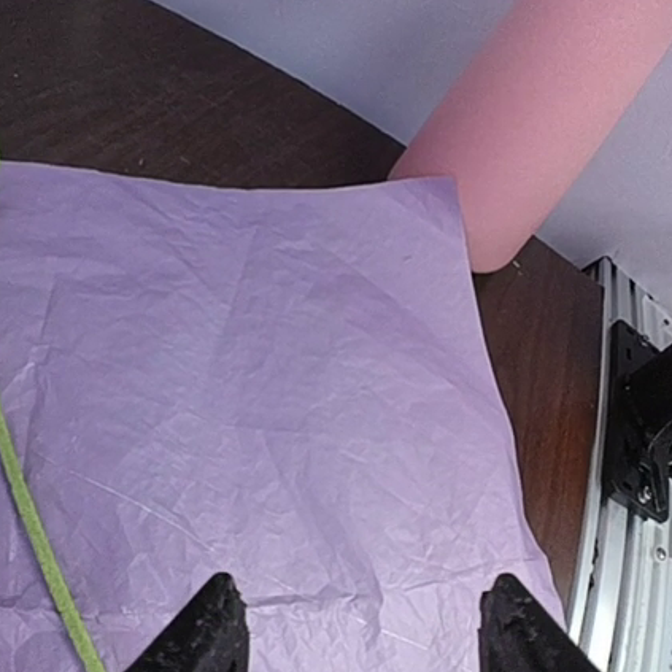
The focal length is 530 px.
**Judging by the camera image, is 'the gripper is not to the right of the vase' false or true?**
true

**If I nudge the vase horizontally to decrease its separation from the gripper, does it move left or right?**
left

